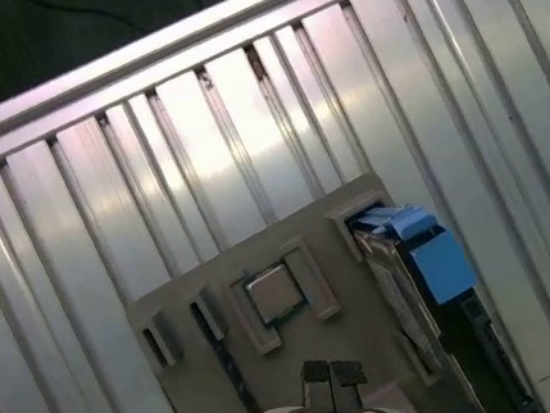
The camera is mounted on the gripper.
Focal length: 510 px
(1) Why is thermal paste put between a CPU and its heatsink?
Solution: It fills tiny air gaps so heat passes into the heatsink more easily.
(2) Is the spot @ (276, 295) in front of the spot @ (416, 278), as seen from the camera?
Solution: no
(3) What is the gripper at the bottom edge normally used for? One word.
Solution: Grasping
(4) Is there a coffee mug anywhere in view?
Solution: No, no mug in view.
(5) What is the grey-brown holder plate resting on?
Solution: The plate is on a ribbed, silvery metal surface.
